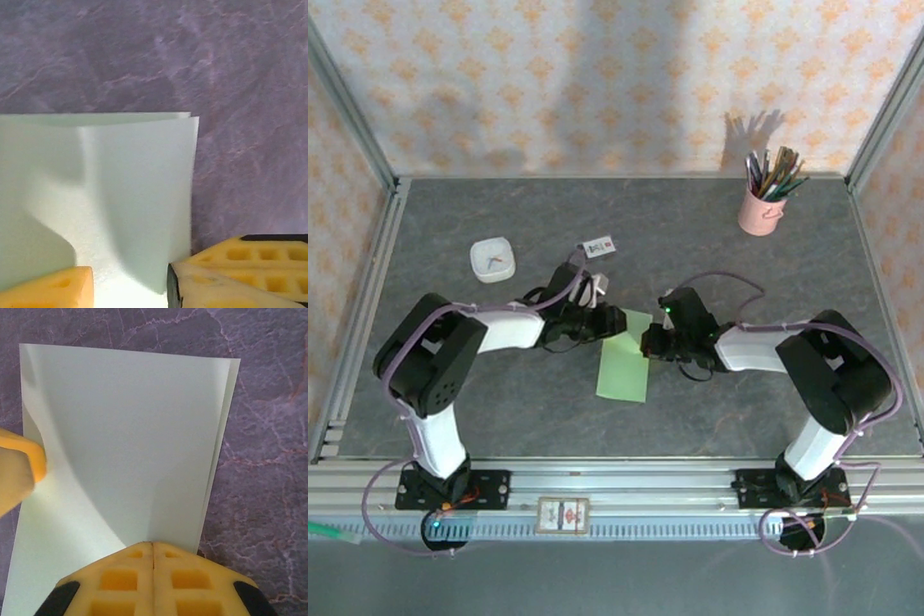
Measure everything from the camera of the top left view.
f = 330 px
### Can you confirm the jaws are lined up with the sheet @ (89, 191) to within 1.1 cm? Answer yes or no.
No.

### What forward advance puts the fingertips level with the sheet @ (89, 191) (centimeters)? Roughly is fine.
Approximately 2 cm.

